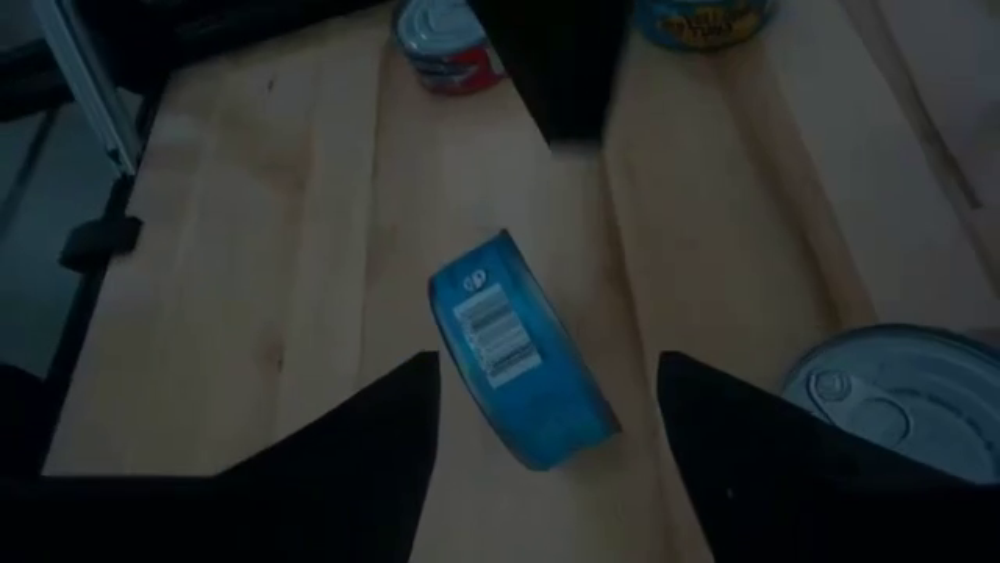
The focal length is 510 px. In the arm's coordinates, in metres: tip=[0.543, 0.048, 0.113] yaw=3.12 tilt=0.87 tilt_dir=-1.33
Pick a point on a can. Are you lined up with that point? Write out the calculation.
Can: pixel (519, 376)
Going straight down, the gripper lands at: (586, 419)
Offset right in the image ~ -0.016 m
Offset up in the image ~ 0.011 m
Image right, in the arm's axes = (cos(yaw), sin(yaw)) = (cos(3.12), sin(3.12)) = (-1.000, 0.022)
Image up, in the arm's axes = (-sin(yaw), cos(yaw)) = (-0.022, -1.000)
Move = offset right * image right + offset up * image up = -0.016 * (-1.000, 0.022) + 0.011 * (-0.022, -1.000) = (0.016, -0.011) m
Target = tip + move = (0.543, 0.048) + (0.016, -0.011) = (0.559, 0.037) m
Length of the move = sqrt(0.016**2 + (-0.011)**2) = 0.019 m
Lined up (within 0.02 m)? 0.019 < 0.02, so yes
